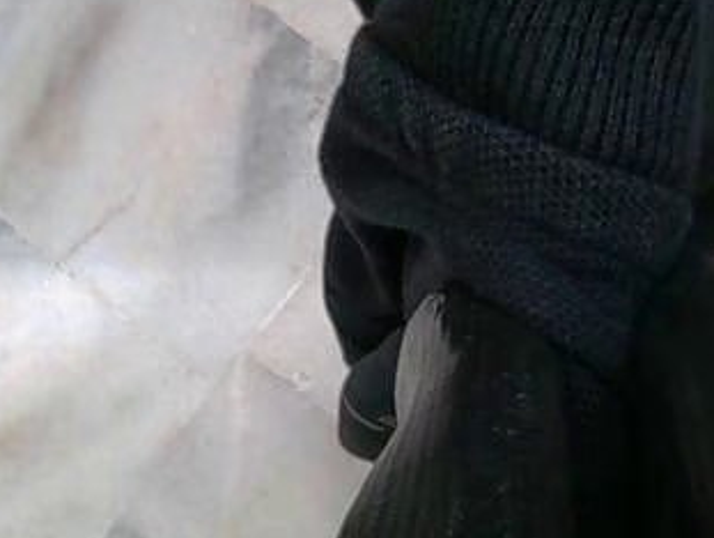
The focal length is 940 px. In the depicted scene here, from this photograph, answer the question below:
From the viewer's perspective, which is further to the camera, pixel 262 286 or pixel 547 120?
pixel 262 286

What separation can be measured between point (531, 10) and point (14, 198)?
0.890 meters

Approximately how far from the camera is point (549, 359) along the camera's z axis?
0.070 meters

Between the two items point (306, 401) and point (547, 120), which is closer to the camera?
point (547, 120)

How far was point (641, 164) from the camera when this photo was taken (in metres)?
0.073

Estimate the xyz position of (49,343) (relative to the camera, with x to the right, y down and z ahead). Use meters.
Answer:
(-0.263, 0.065, 0.868)

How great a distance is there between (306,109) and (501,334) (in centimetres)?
84.2

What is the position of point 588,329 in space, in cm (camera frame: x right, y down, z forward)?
(1.8, 0.5, 7.2)

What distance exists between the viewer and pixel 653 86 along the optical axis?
73 mm

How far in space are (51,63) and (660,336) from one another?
37.17 inches

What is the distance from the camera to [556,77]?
2.95 inches

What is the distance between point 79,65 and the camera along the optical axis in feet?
3.064

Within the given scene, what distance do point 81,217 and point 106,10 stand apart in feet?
0.688

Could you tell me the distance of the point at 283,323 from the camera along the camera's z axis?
2.779 ft

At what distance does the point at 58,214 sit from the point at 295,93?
0.786 ft

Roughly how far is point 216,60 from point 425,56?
2.839 feet

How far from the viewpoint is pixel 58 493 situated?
0.835m

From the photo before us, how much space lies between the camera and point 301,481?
31.98 inches

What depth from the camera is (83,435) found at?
84.4cm

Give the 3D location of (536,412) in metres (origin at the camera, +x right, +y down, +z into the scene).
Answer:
(0.013, 0.010, 0.065)

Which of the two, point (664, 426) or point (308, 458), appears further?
point (308, 458)
